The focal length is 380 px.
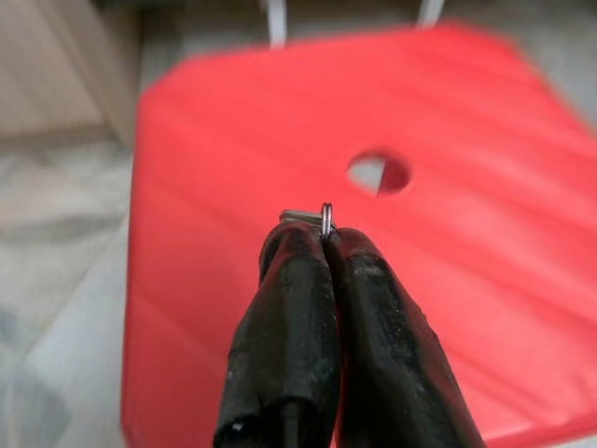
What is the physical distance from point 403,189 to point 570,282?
8.4 centimetres

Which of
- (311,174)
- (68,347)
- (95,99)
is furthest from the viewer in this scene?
(95,99)

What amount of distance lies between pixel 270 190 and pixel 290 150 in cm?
3.0

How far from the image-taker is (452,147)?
20.7 cm

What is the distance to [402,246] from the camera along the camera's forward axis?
17.3 cm

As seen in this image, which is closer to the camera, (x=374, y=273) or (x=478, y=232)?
(x=374, y=273)

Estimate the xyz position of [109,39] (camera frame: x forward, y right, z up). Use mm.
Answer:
(794, -397, 376)

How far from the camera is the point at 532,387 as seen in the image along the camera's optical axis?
0.452 ft

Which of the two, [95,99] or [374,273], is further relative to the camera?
[95,99]

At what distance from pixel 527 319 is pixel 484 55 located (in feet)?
0.606

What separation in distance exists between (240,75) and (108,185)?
2.116 feet

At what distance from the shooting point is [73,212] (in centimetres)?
75.2

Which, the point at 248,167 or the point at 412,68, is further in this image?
the point at 412,68

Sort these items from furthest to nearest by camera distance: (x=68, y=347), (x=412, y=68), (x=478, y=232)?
(x=68, y=347) → (x=412, y=68) → (x=478, y=232)

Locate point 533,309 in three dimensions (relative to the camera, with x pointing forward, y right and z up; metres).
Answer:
(0.155, 0.099, -0.039)

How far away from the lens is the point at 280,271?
6.6cm

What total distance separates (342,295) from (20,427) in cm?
67.9

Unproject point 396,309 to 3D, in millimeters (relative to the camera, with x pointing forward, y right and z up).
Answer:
(61, 16, -15)

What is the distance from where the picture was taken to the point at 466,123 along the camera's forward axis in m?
0.218

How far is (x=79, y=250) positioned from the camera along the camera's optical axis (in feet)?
2.284

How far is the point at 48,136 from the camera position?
2.560 ft

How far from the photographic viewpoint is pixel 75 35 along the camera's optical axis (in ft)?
2.037

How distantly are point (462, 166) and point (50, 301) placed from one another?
69.1 centimetres
